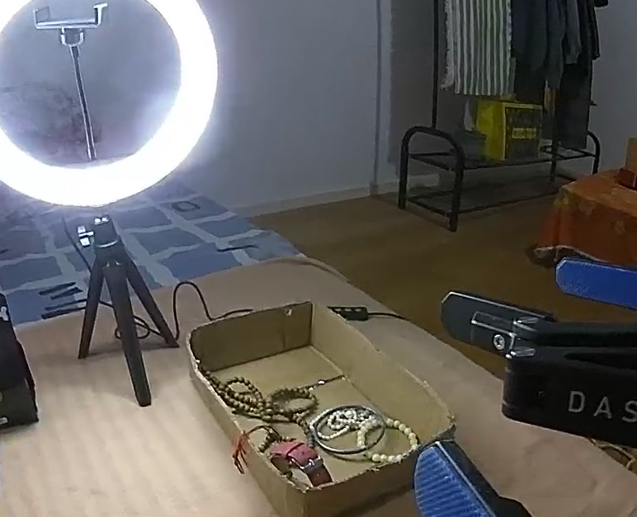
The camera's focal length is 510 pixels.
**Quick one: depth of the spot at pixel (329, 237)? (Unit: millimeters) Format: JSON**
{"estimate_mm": 1933}

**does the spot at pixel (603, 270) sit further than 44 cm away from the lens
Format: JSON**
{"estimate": false}

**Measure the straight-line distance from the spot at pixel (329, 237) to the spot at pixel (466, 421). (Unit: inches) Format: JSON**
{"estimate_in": 56.8}

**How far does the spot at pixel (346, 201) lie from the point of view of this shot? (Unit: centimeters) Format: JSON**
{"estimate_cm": 236.1}

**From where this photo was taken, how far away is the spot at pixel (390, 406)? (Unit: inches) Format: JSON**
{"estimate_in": 19.9}

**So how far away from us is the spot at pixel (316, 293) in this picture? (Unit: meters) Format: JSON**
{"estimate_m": 0.782}

